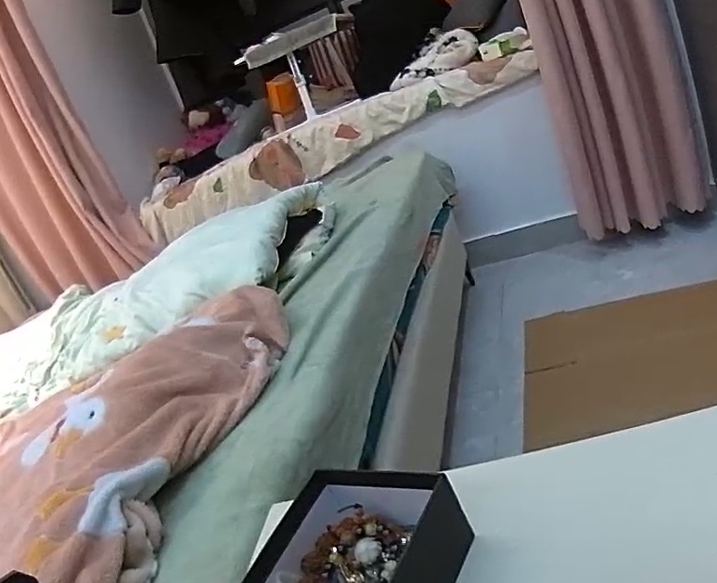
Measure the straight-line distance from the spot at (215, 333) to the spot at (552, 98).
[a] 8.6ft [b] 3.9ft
b
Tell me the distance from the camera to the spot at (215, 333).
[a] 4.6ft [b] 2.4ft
b
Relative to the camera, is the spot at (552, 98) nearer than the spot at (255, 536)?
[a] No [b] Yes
a
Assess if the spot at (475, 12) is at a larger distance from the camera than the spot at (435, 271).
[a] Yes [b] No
a
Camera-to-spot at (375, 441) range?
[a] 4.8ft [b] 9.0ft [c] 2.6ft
c
